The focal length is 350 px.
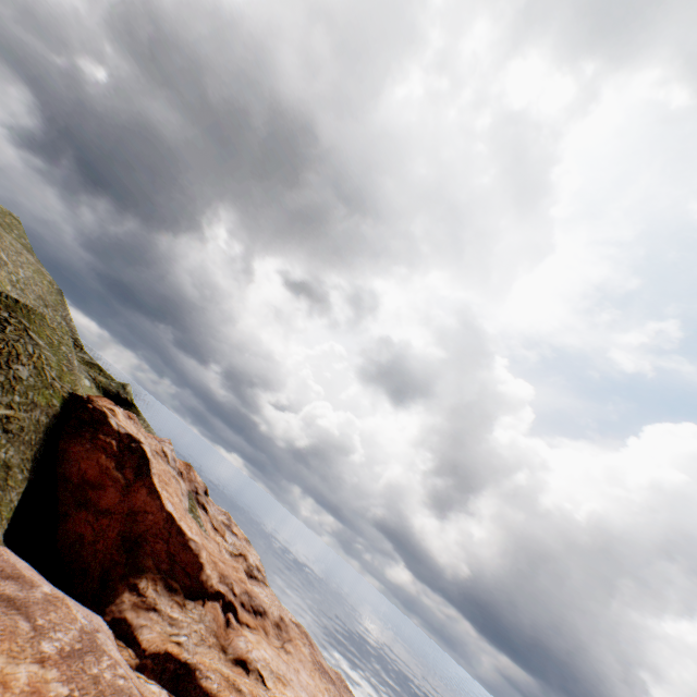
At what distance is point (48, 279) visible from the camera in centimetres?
6762

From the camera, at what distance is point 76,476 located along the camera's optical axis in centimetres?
3244

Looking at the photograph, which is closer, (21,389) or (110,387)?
(21,389)

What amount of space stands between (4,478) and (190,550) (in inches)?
658

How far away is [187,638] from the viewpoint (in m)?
29.0

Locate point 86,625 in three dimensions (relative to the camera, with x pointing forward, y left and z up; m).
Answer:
(19.89, 14.95, -15.82)

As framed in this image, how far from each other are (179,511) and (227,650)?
44.3 ft

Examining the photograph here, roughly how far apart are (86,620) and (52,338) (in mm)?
30298

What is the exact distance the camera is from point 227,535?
2048 inches

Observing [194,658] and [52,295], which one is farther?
[52,295]

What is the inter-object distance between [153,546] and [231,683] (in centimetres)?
1320

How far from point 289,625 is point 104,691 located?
3136cm

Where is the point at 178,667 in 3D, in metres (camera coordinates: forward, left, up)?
(26.53, 12.98, -24.25)

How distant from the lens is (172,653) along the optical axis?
88.7 feet

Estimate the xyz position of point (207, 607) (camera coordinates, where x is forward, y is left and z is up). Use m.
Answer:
(34.31, 13.89, -25.47)

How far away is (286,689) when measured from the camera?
33125mm

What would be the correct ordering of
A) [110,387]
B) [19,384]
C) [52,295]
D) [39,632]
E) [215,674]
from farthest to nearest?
[52,295], [110,387], [19,384], [215,674], [39,632]

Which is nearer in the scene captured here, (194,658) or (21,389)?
(194,658)

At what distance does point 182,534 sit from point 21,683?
19.9 m

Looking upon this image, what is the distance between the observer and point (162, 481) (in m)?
38.3

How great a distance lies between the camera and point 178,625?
1188 inches

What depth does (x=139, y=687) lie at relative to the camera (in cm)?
1911

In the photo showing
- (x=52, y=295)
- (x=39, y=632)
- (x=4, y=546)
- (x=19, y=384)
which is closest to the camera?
(x=39, y=632)
